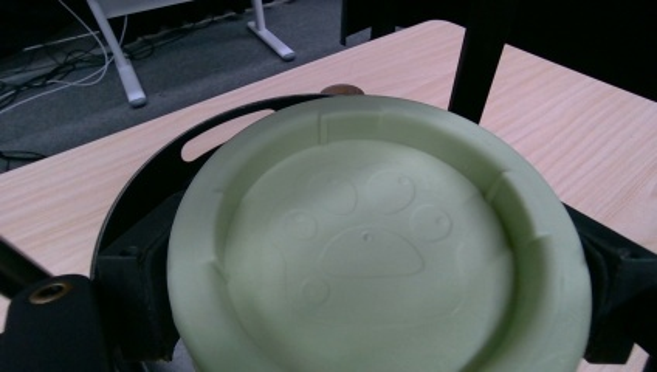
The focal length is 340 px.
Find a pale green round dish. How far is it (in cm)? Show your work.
Position in the image: (375, 250)
Opposite edges: (172, 234), (575, 234)
Span in pixels = 575 - 172 = 403 px
Actual span ≈ 8.0 cm
Distance = focal length × actual span / span in pixels = 340 × 8.0 / 403 = 6.7 cm
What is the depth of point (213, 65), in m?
1.751
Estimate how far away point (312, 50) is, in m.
1.826
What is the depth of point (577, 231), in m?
0.069
